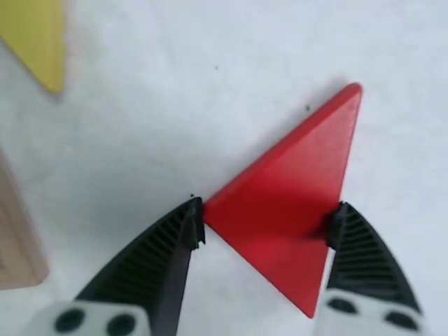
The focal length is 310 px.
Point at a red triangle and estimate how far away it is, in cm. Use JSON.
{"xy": [268, 213], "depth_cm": 11.7}
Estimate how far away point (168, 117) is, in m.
0.11
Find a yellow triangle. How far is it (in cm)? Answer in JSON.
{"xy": [31, 24], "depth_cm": 9.2}
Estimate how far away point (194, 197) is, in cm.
11.8
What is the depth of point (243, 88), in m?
0.10
